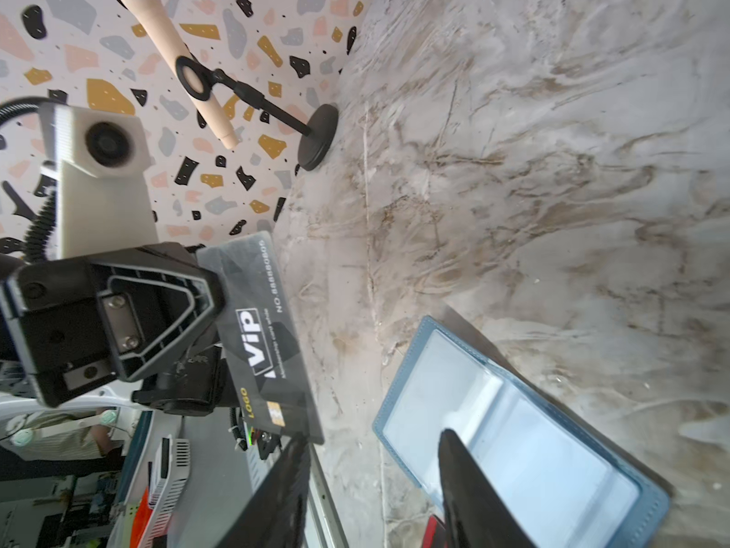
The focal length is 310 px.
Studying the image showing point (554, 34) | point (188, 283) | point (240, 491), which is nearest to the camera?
point (188, 283)

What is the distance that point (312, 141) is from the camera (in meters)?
0.541

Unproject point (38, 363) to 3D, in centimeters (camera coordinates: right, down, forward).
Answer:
(-15.9, 4.1, 15.5)

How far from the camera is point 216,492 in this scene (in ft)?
1.683

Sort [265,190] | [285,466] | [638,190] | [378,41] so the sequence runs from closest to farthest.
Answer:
[285,466], [638,190], [378,41], [265,190]

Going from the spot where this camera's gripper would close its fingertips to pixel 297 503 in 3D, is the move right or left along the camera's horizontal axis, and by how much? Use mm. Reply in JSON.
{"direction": "left", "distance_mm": 21}

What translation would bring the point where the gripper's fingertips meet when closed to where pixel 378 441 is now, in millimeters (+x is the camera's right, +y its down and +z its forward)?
(9, 90, 180)

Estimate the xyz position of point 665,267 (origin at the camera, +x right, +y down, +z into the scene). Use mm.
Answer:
(157, -3, 154)

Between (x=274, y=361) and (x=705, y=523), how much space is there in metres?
0.193

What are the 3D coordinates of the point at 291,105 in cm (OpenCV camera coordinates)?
(-14.6, -31.6, 62.1)

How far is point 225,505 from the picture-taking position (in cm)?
47.5

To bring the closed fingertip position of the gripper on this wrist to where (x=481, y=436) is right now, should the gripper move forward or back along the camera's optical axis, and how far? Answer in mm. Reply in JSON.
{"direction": "forward", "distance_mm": 102}

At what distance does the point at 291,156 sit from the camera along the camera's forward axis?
66.1cm

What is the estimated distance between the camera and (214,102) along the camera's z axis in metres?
0.474

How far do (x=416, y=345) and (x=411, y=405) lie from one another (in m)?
0.043

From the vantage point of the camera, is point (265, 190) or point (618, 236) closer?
point (618, 236)

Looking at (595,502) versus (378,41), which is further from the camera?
(378,41)

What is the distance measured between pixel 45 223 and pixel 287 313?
179 mm

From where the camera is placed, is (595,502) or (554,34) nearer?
(595,502)

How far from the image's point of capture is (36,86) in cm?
47.2

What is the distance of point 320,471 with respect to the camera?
1.072 feet

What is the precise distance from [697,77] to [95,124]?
0.328 metres

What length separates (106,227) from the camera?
18.1cm

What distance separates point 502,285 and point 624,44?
0.167 metres

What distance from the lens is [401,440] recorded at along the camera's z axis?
239mm

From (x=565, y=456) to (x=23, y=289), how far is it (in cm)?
27.9

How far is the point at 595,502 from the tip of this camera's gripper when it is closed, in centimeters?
13.4
